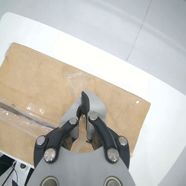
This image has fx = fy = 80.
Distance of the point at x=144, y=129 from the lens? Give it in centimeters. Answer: 36.9 cm.
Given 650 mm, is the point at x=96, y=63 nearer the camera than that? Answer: Yes.
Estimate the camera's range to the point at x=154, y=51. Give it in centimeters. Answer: 95.4 cm.
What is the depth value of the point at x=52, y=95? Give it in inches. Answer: 6.5 in.
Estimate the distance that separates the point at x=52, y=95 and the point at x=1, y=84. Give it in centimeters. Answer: 10.5 cm.
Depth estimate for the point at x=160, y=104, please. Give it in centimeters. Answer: 36.7 cm.
